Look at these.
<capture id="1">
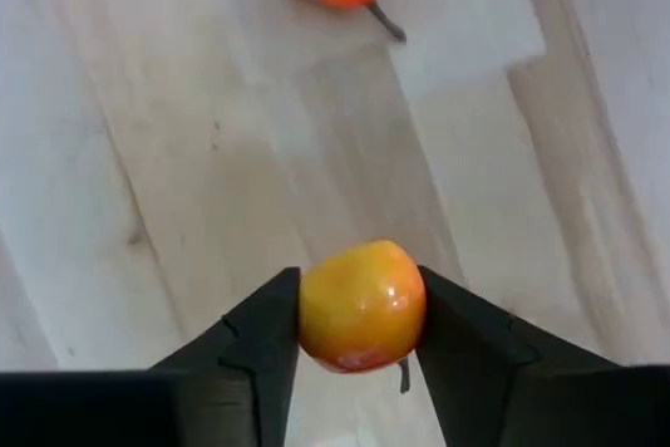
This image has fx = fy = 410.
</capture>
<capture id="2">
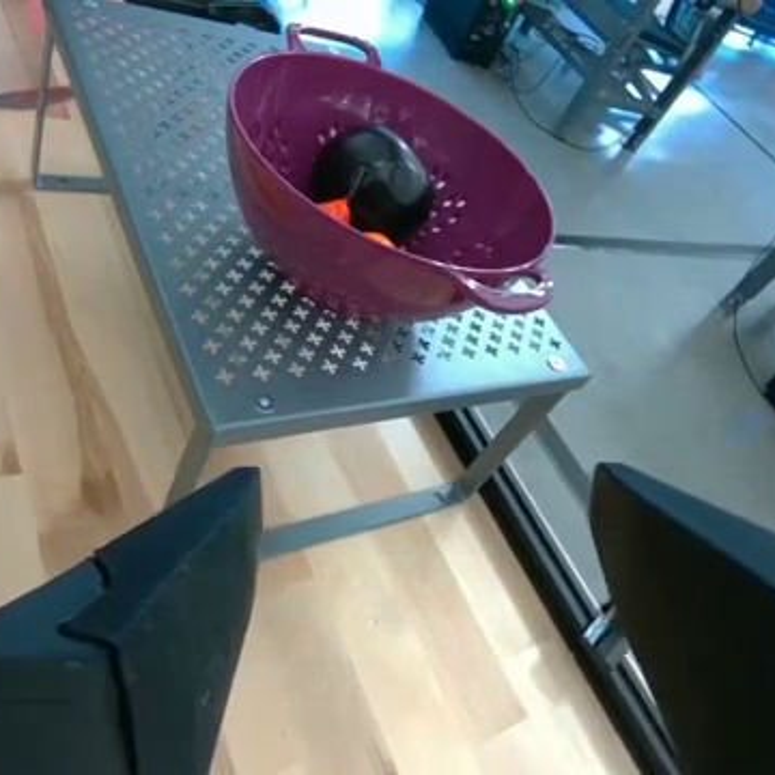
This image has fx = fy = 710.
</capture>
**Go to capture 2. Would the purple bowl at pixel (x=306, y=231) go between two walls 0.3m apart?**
yep

